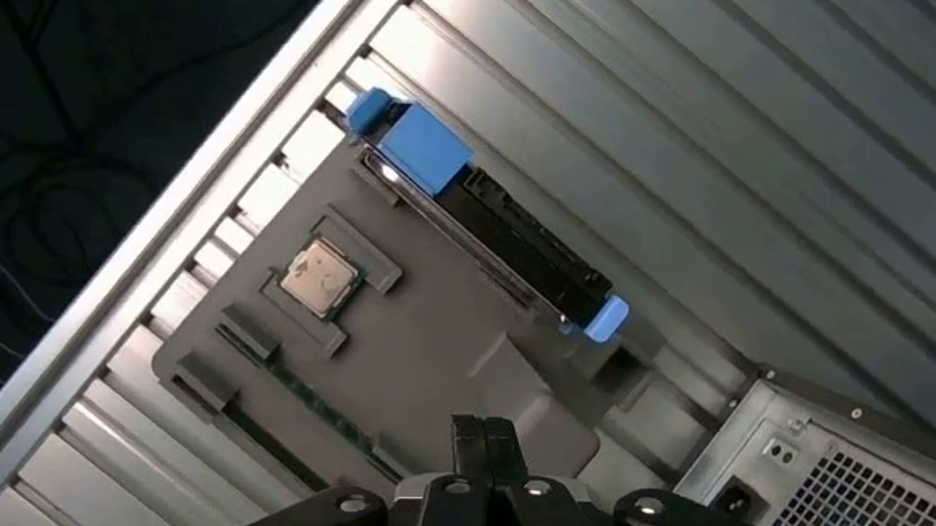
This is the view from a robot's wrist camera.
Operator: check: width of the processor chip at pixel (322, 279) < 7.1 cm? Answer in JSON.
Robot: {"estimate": true}
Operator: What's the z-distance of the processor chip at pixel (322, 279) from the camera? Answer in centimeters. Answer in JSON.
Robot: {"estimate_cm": 35.1}
